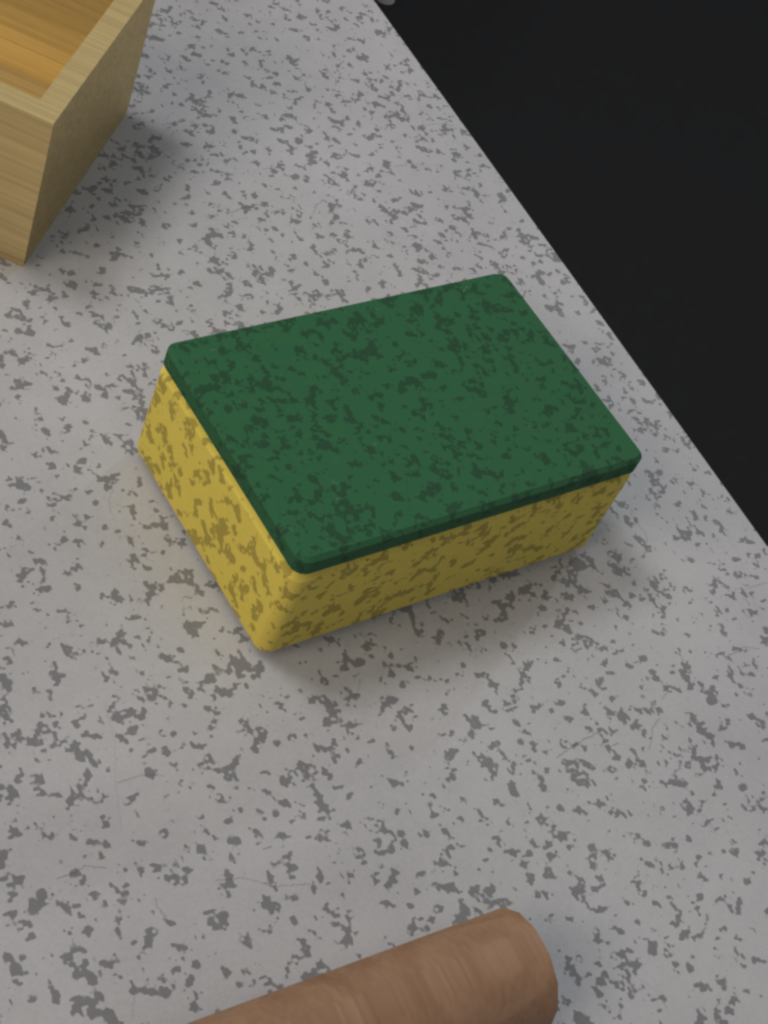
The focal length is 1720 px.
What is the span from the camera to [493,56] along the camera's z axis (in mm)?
2132

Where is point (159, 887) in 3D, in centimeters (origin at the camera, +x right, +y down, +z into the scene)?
(-4.5, 7.5, 34.5)

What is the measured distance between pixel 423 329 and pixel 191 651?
3.84 inches

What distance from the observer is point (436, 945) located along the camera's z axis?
0.329m

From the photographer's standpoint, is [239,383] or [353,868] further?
[239,383]

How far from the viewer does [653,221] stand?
2022 mm

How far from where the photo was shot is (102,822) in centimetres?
35.0

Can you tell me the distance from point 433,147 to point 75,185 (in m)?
0.119

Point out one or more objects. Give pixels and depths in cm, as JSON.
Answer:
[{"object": "sponge", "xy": [380, 454], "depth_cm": 38.6}]

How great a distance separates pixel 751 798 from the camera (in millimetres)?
406

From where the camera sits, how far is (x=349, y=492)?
376 mm

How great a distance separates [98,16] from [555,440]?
0.174m

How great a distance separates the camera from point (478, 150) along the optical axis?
1.740 ft

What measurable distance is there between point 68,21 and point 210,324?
9.5 cm

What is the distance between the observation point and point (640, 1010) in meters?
0.361

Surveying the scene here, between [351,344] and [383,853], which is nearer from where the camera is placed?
[383,853]

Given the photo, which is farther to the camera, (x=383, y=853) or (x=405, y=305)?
(x=405, y=305)

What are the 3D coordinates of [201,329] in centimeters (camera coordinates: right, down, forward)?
(-4.7, -4.7, 44.5)
